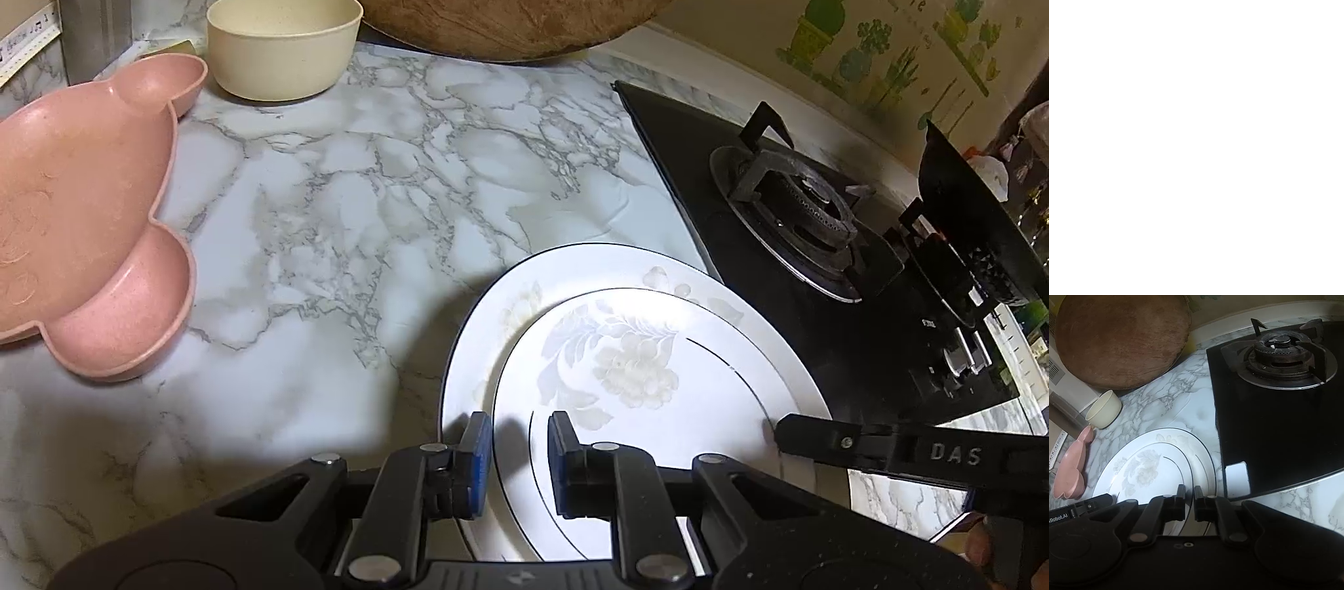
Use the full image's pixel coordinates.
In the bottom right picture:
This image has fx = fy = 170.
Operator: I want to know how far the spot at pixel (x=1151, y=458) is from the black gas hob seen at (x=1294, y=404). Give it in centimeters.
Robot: around 20.6 centimeters
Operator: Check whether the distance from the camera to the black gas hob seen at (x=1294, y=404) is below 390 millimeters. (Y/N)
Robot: Y
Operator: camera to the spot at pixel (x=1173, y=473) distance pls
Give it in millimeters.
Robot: around 191 millimeters
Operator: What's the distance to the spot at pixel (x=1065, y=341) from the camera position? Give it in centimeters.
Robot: around 28.2 centimeters
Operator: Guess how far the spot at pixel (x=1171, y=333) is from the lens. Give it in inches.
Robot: around 13.6 inches
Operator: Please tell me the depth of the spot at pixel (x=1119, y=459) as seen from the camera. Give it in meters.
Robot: around 0.242 meters
